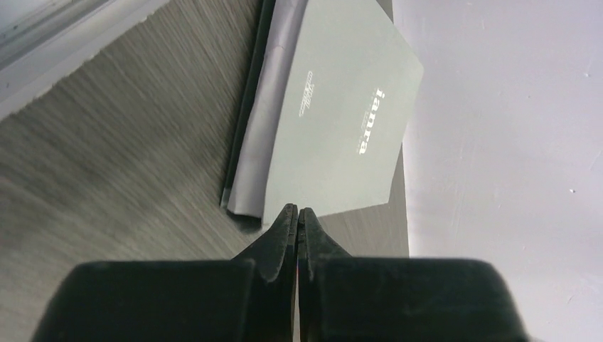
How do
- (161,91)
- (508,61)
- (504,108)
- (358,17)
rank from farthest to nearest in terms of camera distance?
1. (504,108)
2. (508,61)
3. (358,17)
4. (161,91)

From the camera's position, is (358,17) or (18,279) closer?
(18,279)

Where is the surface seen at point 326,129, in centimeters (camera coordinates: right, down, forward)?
(1.7, -3.0, 21.0)

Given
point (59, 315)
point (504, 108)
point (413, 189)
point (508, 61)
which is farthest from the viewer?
point (413, 189)

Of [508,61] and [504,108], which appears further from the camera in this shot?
[504,108]

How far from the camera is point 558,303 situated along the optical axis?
66.0cm

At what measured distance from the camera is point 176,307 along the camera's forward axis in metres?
0.031

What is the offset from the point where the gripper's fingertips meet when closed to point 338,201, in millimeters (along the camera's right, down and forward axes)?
(33, 6, 102)

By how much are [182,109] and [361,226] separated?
12.63 inches

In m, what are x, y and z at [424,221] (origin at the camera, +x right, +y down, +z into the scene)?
(0.274, 0.108, 0.681)

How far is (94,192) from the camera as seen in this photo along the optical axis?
0.128 metres

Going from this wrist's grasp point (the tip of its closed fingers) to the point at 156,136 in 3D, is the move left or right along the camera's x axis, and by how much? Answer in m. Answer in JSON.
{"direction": "left", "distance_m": 0.066}

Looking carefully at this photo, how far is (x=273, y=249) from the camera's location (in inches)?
3.46

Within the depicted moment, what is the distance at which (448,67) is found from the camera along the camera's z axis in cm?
37.8

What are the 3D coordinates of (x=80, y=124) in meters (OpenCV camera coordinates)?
(-0.086, -0.019, 0.118)

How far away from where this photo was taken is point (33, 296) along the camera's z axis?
0.119 metres

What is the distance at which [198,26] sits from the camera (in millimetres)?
149

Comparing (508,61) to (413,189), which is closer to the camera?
(508,61)

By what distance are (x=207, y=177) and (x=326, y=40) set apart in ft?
0.348

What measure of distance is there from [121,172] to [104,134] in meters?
0.018

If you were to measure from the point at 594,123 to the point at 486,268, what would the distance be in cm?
44.4

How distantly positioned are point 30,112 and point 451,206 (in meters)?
0.627

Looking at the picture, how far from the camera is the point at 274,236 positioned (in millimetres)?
99

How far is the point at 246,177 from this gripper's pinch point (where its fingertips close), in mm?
42

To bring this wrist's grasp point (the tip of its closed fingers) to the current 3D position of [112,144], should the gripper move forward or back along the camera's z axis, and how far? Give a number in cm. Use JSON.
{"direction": "back", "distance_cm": 2.0}

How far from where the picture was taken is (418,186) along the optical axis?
593 millimetres

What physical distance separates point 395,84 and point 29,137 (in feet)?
0.854
